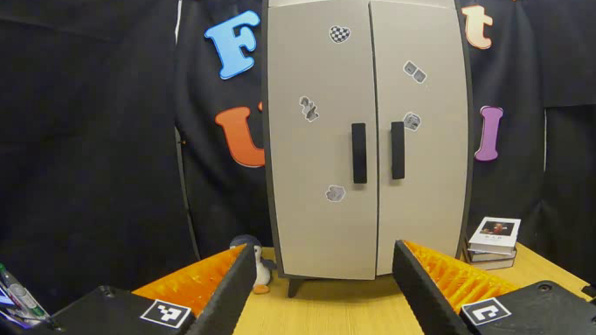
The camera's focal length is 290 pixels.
### I'm trying to figure out if the surface at 245,51 or the desk at pixel 335,331 is closer to the camera. Which?
The desk at pixel 335,331 is nearer the lens.

### Can you tell how far the surface at 204,143 is from the camera (cm)?
Estimated at 128.6 cm.

### Of the surface at 491,105 and the surface at 453,189, which has the smaller depth?
The closer one is the surface at 453,189.

